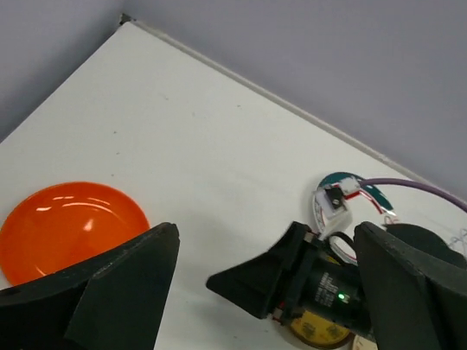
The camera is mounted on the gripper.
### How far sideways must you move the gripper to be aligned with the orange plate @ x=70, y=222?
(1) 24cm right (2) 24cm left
(2) 24cm left

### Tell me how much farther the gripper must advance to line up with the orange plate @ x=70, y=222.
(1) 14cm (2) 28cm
(1) 14cm

